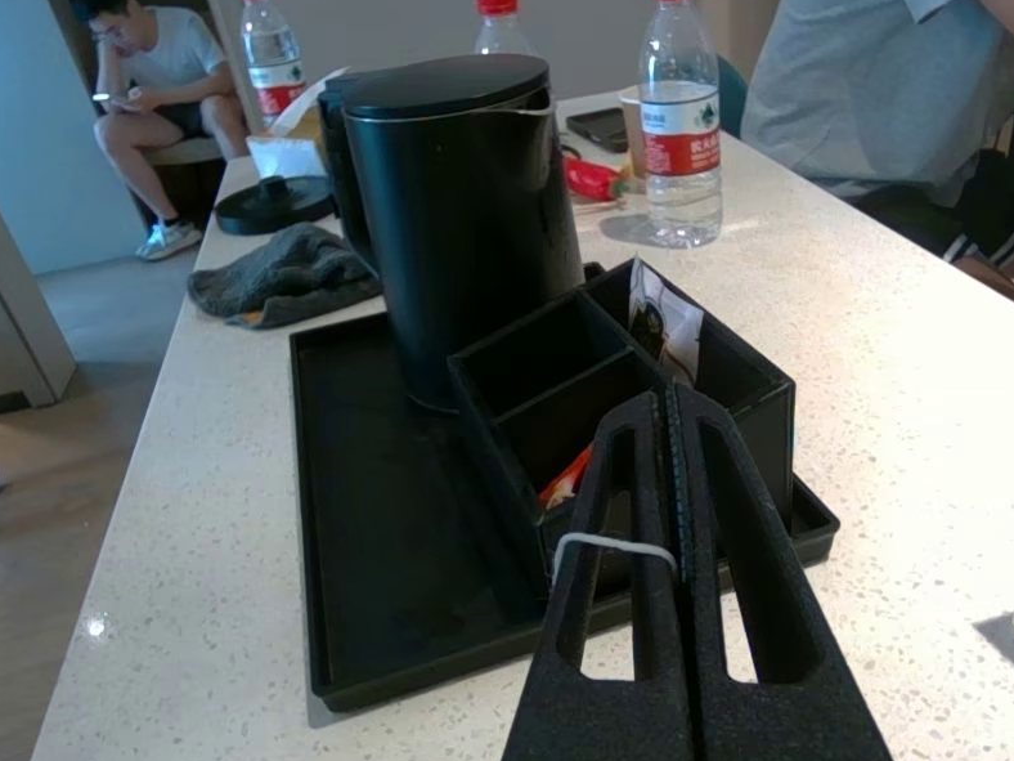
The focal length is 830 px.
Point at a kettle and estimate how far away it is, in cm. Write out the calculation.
Position in the image: (457, 216)
Edges: (373, 247), (572, 213)
Apparent span = sqrt((572 - 373)**2 + (247 - 213)**2) = 202 px
Real span ~ 11.8 cm
Distance from the camera = focal length * real span / apparent span = 830 * 11.8 / 202 = 48.5 cm
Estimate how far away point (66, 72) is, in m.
2.942
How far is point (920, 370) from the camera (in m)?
0.510
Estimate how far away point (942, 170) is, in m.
1.076
